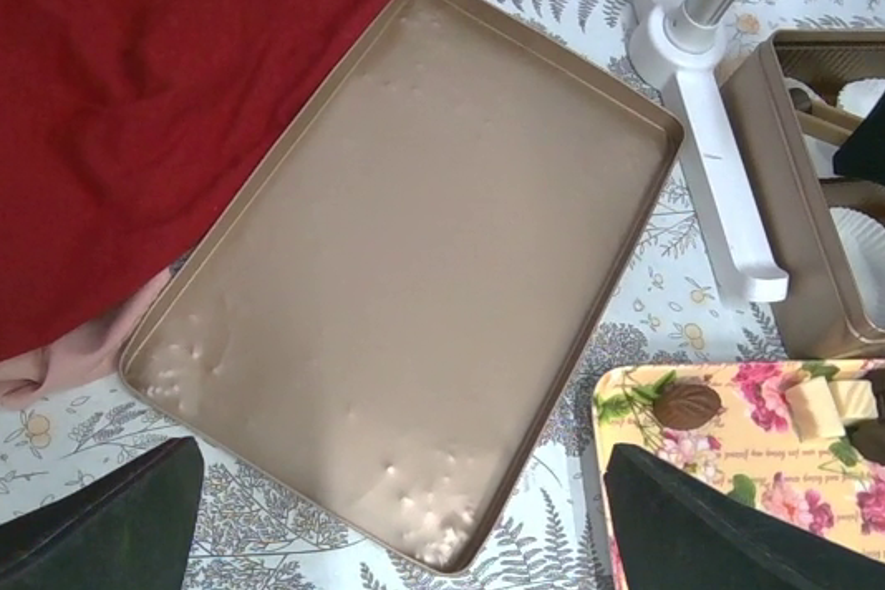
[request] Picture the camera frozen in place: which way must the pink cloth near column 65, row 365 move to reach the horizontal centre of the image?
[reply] right
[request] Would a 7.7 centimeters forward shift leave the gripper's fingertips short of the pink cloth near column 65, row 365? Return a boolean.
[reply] true
